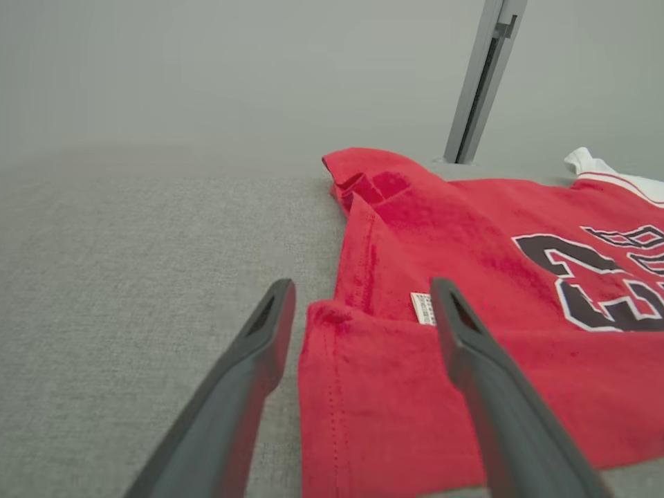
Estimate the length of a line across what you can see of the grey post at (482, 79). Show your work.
Physical size: about 6.6 cm
Edge pixels: (466, 74), (498, 84)
Size in pixels = sqrt((498 - 466)^2 + (84 - 74)^2) = 34 px
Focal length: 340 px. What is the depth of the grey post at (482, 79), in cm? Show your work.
Depth = focal length * physical size / size in pixels = 340 * 6.6 / 34 = 66.0 cm
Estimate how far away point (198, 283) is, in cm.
19.3
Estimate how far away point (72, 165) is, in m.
0.305
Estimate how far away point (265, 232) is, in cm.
23.6
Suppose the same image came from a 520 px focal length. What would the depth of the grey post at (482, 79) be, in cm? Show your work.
Depth = focal length * physical size / size in pixels = 520 * 6.6 / 34 = 100.9 cm
